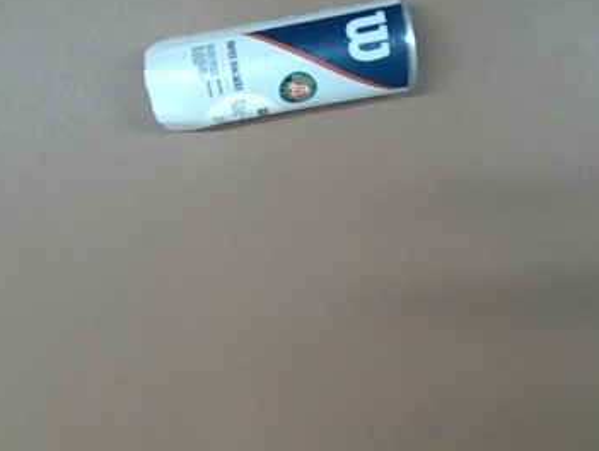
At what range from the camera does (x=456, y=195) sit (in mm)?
602

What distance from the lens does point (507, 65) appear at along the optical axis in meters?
0.585

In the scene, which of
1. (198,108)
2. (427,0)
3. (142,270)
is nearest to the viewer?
(198,108)

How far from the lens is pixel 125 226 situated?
2.000 feet

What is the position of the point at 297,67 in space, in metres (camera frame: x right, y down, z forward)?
(-0.001, -0.121, 0.518)

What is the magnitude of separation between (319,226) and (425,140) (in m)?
0.121

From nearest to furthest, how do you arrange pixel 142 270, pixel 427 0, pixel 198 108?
pixel 198 108 → pixel 427 0 → pixel 142 270

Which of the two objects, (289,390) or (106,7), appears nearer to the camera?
(106,7)

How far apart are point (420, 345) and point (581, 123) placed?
246mm

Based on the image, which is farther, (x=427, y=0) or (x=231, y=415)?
(x=231, y=415)

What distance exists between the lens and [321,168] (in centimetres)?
60.0

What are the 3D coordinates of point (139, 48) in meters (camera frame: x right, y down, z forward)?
(-0.140, -0.153, 0.586)

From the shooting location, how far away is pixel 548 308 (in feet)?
2.022

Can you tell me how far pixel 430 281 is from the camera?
2.015 ft

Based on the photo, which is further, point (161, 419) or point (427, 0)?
point (161, 419)

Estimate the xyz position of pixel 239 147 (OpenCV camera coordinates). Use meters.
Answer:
(-0.053, -0.069, 0.599)

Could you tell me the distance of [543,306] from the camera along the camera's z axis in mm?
616

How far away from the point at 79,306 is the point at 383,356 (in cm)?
29.2

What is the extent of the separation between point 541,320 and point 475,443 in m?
0.138

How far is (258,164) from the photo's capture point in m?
0.600

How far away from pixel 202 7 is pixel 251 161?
0.451 feet

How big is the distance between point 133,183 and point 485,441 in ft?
1.371

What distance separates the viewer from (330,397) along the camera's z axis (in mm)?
632
